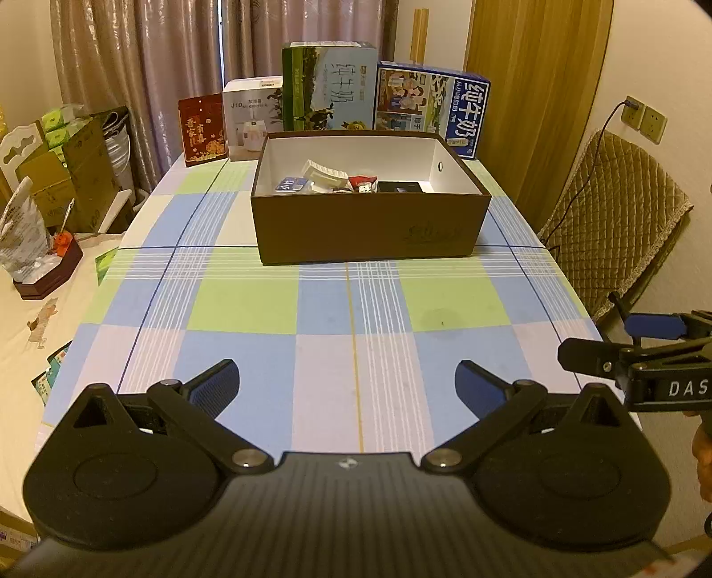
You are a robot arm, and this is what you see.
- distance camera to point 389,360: 38 centimetres
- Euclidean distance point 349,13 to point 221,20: 59 centimetres
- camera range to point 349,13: 117 centimetres
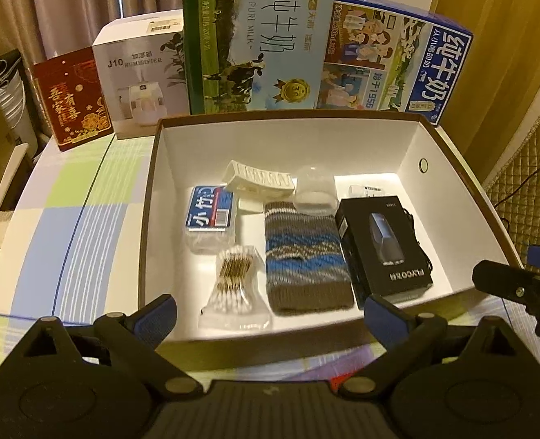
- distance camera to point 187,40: 35 centimetres
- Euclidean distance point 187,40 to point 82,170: 26 centimetres
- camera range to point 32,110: 110 centimetres
